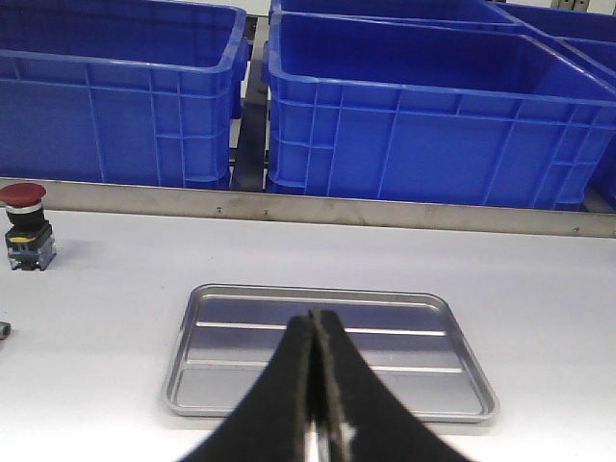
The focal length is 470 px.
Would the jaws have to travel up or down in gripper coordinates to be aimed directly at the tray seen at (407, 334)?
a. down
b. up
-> a. down
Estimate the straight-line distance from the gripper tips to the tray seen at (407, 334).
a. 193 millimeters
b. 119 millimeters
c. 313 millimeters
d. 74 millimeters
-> c. 313 millimeters
